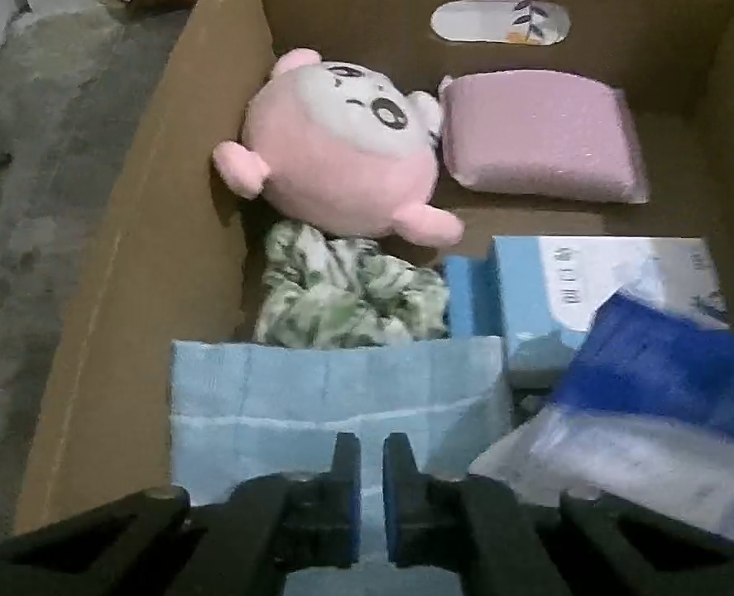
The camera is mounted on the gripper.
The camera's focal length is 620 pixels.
Between pixel (117, 533) and pixel (672, 588), the more distant from the lens is pixel (117, 533).
Between pixel (253, 307) and pixel (245, 594), the greater distance from the camera belongs to pixel (253, 307).
The camera's distance to pixel (688, 205) comes out to 30.3cm.
